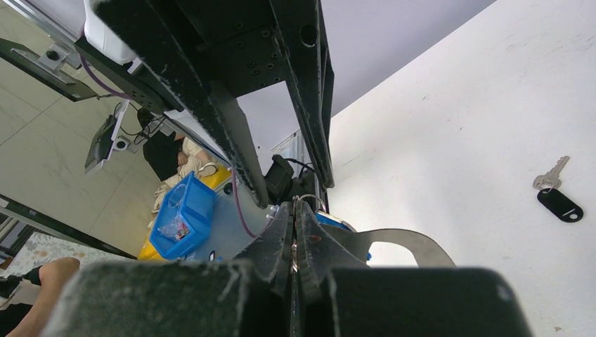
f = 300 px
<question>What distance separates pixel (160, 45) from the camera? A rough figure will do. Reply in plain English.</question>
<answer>The depth is 5 inches.</answer>
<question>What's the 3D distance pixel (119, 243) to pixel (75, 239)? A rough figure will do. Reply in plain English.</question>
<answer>Around 12 inches, point to point.</answer>
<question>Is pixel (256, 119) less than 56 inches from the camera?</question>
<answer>yes</answer>
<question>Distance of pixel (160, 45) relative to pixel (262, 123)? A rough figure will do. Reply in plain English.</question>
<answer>The distance is about 31 inches.</answer>
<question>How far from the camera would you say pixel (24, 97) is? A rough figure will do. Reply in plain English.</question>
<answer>About 96 inches from the camera.</answer>
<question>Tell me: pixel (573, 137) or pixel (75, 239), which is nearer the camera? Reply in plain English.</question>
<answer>I'd say pixel (573, 137).</answer>
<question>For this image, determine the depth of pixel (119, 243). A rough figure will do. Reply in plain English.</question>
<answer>It's 99 inches away.</answer>
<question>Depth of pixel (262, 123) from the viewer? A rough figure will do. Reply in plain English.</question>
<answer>Roughly 36 inches from the viewpoint.</answer>
